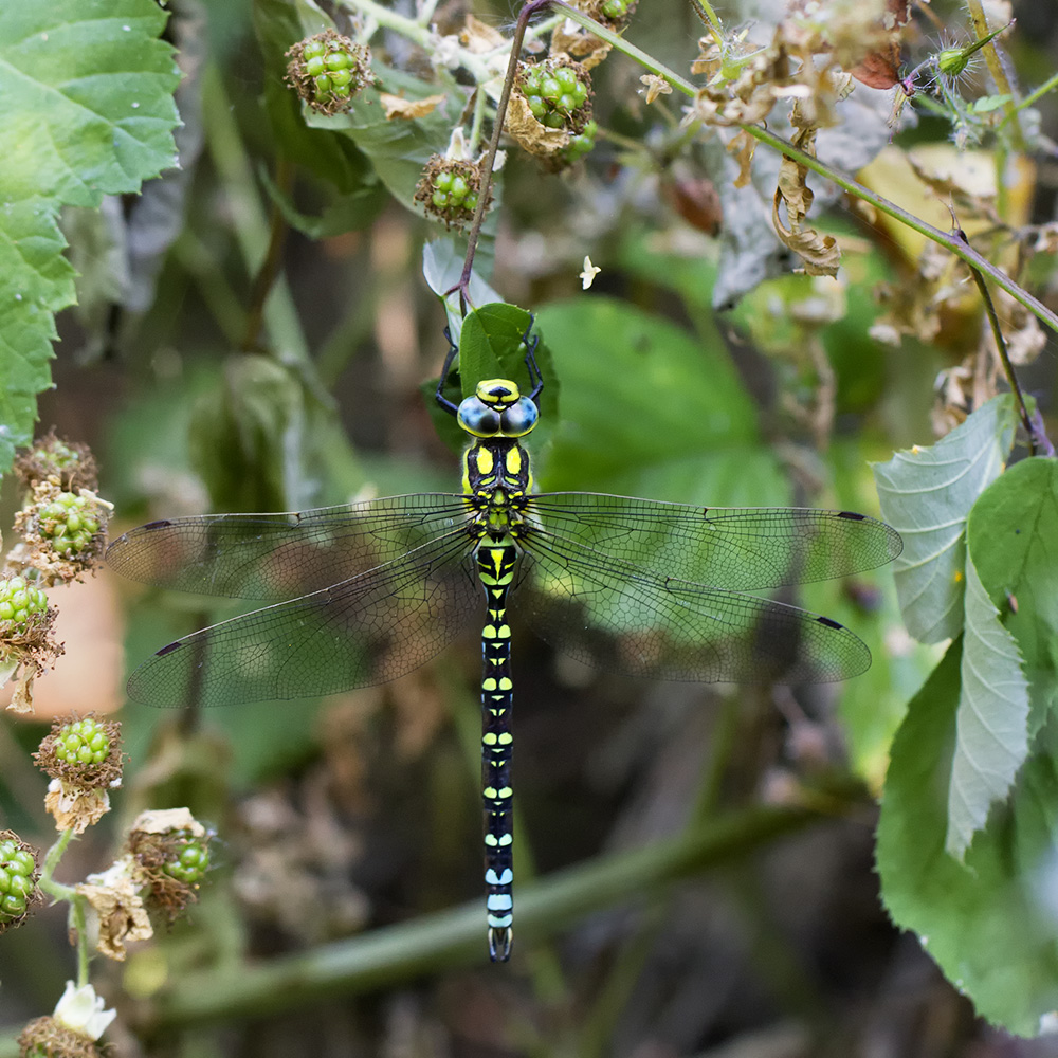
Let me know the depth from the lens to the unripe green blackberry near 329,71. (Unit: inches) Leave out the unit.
7.2
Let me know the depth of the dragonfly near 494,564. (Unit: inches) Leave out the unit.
9.1
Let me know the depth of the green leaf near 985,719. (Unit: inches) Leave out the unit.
7.3
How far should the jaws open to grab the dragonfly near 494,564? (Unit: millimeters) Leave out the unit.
90
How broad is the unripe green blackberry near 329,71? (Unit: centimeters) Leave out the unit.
1.0
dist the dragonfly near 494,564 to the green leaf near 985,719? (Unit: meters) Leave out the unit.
0.078
